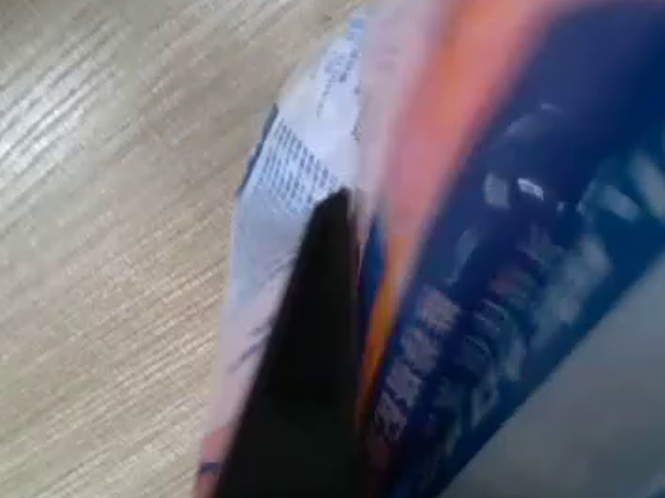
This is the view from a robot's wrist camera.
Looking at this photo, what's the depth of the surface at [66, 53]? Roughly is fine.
19 cm or so.
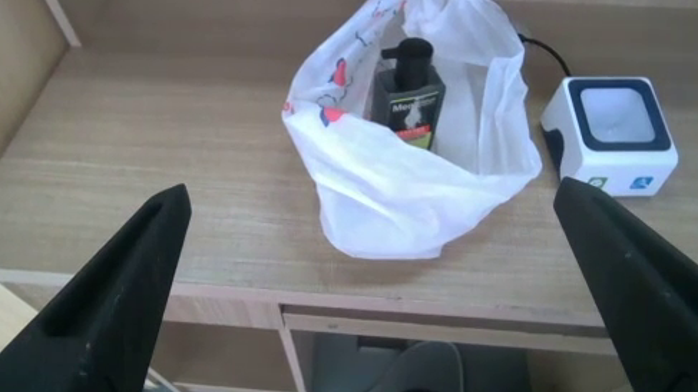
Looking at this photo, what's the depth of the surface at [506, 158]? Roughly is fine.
46 cm or so.
